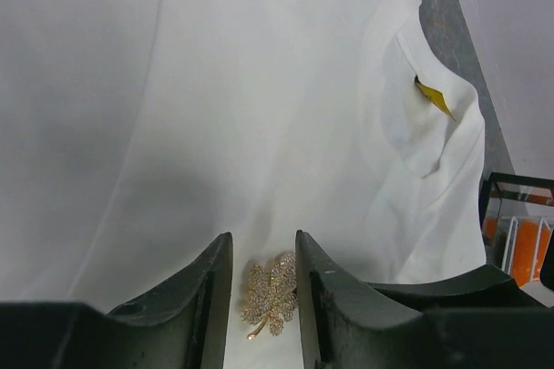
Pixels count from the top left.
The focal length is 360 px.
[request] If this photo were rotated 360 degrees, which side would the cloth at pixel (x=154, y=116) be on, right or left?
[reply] Left
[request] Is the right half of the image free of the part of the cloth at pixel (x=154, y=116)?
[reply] Yes
